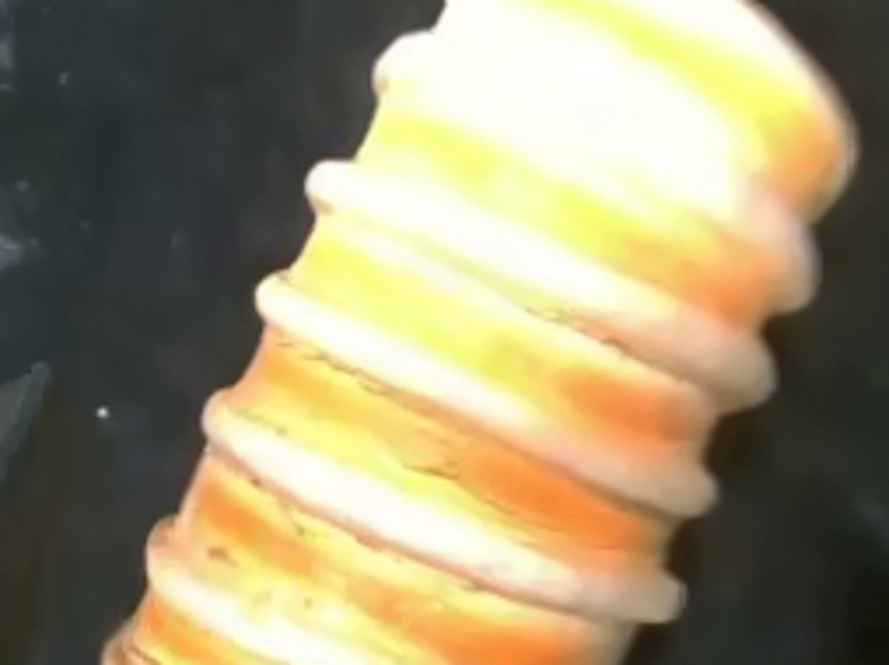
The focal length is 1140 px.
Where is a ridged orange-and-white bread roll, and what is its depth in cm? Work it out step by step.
Location: (456, 502)
Endpoints: (211, 402), (681, 605)
Size in pixels = √((681 − 211)² + (605 − 402)²) = 512 px
Real size ≈ 6.2 cm
Depth = focal length × real size / size in pixels = 1140 × 6.2 / 512 = 13.8 cm
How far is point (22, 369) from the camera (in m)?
0.16
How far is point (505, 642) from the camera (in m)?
0.13
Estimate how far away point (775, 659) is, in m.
0.17
